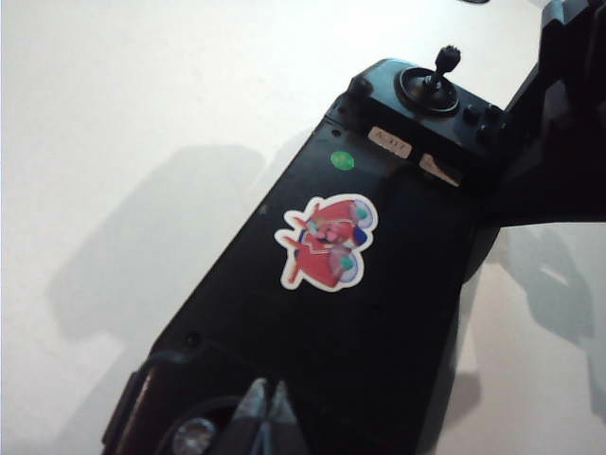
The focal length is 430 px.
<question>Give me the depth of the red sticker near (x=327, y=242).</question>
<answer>15.2 cm</answer>
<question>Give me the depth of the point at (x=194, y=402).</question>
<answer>11.0 cm</answer>
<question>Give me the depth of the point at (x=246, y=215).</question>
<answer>18.1 cm</answer>
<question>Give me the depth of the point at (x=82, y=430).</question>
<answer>12.7 cm</answer>
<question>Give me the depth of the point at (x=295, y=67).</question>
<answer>23.9 cm</answer>
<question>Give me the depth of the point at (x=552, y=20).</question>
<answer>17.9 cm</answer>
